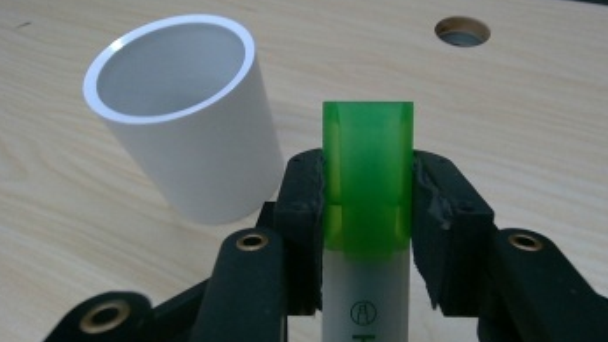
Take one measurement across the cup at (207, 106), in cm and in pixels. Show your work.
True size ≈ 8.0 cm
Endpoints: (138, 164), (258, 64)
Size in the image = √((258 - 138)² + (164 - 64)²) = 156 px
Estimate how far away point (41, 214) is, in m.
0.255
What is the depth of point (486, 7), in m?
0.375
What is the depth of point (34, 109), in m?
0.323
